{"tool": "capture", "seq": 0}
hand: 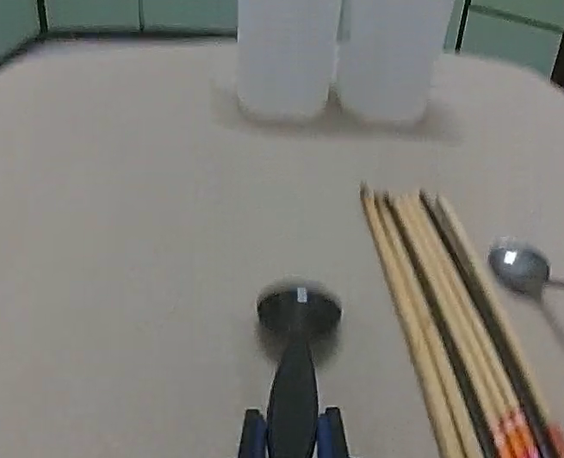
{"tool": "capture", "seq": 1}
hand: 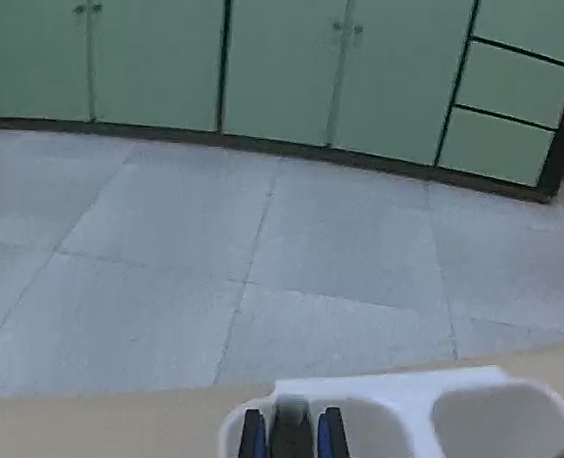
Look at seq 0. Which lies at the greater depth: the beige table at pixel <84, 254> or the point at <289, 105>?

the point at <289, 105>

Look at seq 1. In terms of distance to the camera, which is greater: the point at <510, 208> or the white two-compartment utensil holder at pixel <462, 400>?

the point at <510, 208>

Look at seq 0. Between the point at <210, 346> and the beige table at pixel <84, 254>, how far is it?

about 8.9 cm

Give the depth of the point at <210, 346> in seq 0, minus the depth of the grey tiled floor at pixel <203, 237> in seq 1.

-115.0 cm

